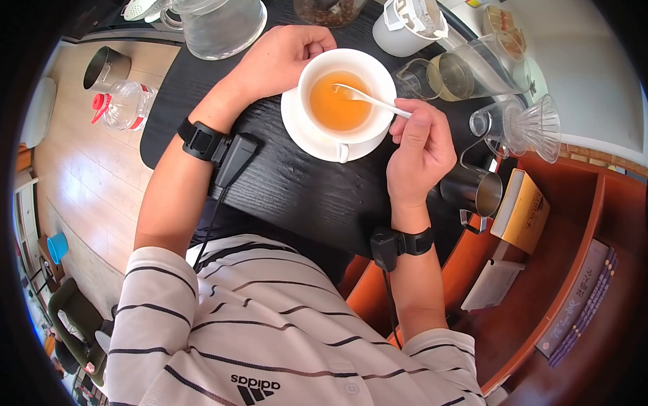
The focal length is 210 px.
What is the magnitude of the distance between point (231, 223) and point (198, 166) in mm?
210

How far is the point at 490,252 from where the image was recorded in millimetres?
496

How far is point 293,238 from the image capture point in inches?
16.89

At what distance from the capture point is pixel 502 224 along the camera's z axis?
37.1 centimetres

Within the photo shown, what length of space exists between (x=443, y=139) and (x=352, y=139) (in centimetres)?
9.0

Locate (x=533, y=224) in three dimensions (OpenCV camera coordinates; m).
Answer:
(0.595, 0.056, 0.386)

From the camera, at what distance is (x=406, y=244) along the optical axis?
278 millimetres

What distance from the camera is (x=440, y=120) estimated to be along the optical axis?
0.550 ft

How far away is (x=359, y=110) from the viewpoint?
23.8cm

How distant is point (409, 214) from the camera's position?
25.1 cm

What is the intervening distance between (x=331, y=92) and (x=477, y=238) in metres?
0.535

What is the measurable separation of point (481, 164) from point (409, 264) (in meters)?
0.239

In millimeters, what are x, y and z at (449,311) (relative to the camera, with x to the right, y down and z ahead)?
(360, 315, 481)

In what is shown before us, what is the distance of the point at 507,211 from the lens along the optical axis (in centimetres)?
36.4

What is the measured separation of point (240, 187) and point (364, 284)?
0.714 metres

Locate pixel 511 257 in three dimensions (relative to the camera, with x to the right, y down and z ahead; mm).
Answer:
(592, 172, 467)

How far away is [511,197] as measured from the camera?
14.15 inches
